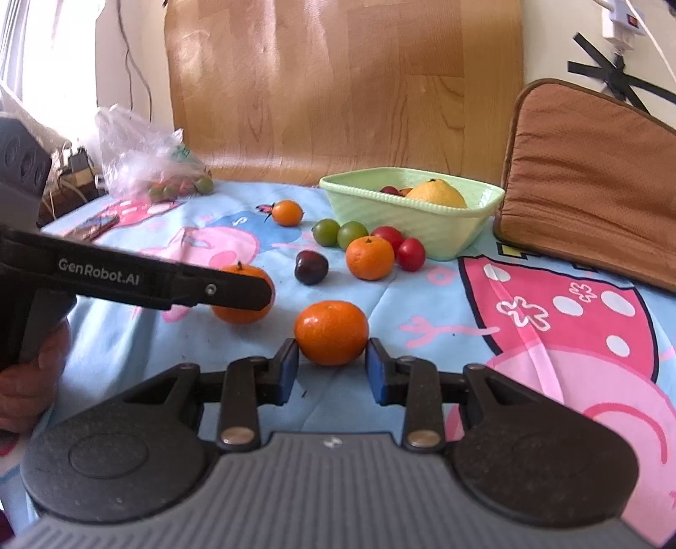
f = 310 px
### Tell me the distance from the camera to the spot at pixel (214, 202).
Roughly 45.9 cm.

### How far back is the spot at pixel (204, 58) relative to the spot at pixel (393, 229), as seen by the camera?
Roughly 27.7 cm.

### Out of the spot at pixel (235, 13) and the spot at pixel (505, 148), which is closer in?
The spot at pixel (505, 148).

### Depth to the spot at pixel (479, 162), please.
Roughly 43.5 cm.

